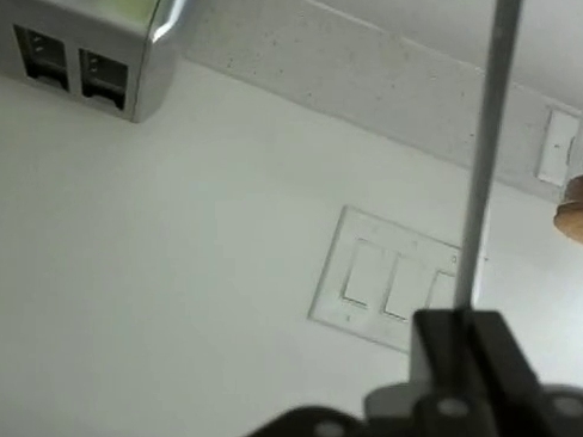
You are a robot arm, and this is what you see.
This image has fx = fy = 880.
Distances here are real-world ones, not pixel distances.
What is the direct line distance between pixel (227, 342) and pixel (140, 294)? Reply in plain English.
Around 95 millimetres, point to point.
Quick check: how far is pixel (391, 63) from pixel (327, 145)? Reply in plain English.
roughly 111 millimetres
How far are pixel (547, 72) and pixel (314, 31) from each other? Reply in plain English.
Approximately 253 millimetres.
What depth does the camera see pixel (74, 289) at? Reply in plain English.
Depth: 809 millimetres.
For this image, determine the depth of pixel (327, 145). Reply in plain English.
About 895 millimetres.
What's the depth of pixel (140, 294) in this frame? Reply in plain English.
Roughly 825 millimetres.
